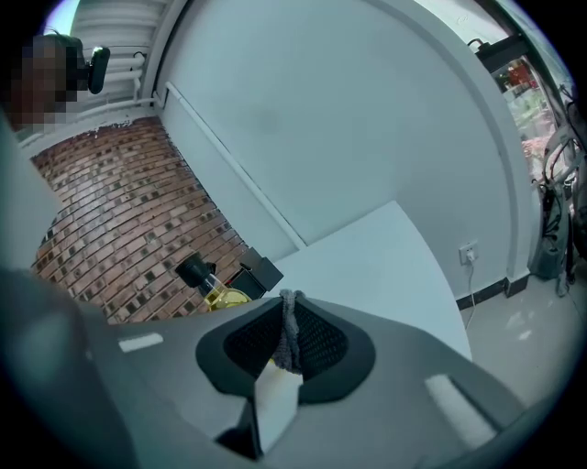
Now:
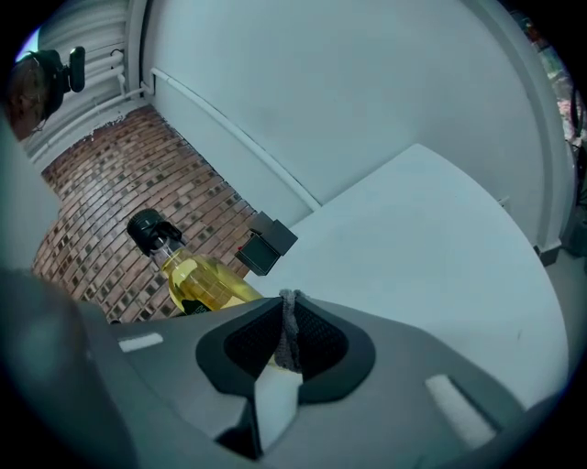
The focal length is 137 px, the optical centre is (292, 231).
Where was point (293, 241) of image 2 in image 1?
[278, 278]
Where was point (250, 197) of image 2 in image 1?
[240, 228]
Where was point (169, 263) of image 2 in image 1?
moved
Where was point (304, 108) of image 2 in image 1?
[300, 160]
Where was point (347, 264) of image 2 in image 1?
hidden
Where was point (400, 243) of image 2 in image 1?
[366, 296]
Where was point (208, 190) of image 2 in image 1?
[200, 216]
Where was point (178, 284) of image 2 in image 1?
moved
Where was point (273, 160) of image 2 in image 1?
[267, 200]
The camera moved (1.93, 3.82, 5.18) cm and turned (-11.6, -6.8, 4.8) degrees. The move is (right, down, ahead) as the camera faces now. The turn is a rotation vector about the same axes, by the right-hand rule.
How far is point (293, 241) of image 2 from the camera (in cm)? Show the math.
Match in image 1: (278, 278)
Lens distortion: small
Without the rotation = (278, 278) rotated by (11.6, 6.8, -4.8) degrees = (297, 249)
Parallax in y = 249 - 241 = 8 px, too small to triangulate
Estimated depth ≈ 45.5 cm
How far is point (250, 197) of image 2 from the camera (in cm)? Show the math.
Match in image 1: (240, 228)
Lens distortion: small
Without the rotation = (240, 228) rotated by (11.6, 6.8, -4.8) degrees = (256, 204)
Parallax in y = 204 - 197 = 7 px, too small to triangulate
Estimated depth ≈ 80.8 cm
